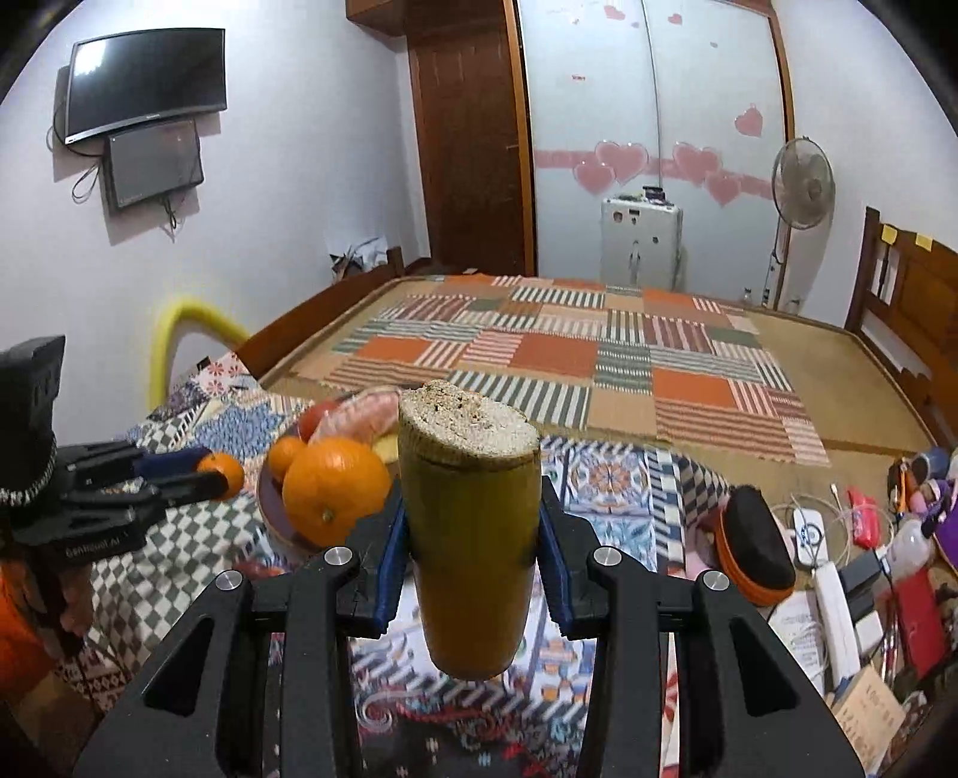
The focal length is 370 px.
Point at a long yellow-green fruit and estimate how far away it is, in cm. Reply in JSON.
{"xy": [470, 474], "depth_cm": 7.8}
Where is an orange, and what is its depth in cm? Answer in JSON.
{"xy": [337, 482], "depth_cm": 18.3}
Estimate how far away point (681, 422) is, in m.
0.57
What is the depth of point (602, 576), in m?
0.07
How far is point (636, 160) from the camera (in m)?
1.48
